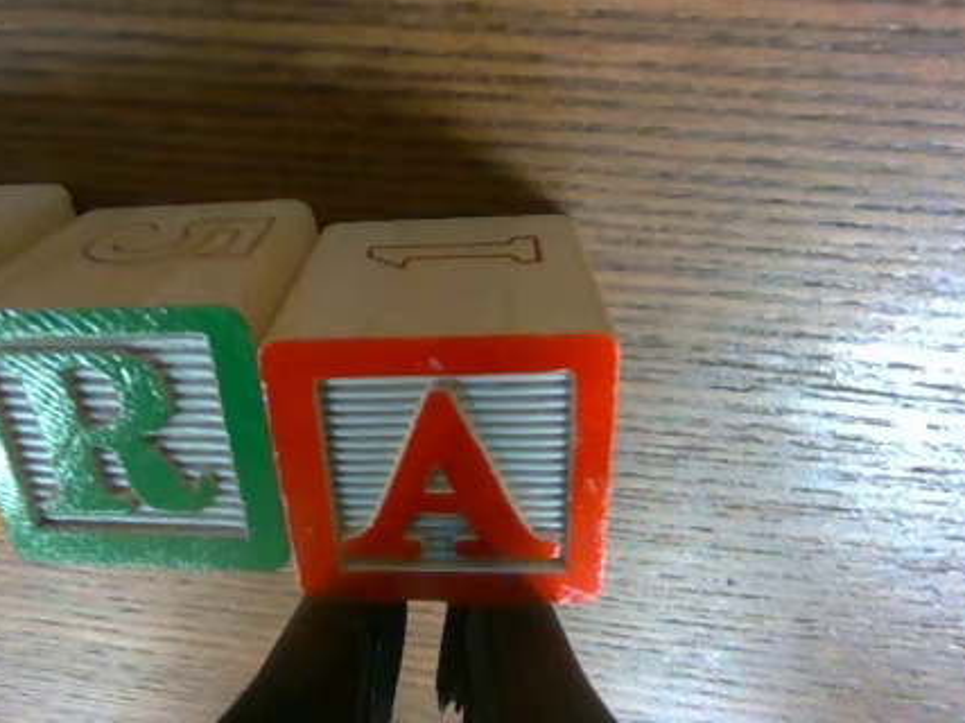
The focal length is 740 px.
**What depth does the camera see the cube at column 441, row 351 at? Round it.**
6 centimetres

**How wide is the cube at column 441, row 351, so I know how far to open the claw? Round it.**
3 centimetres

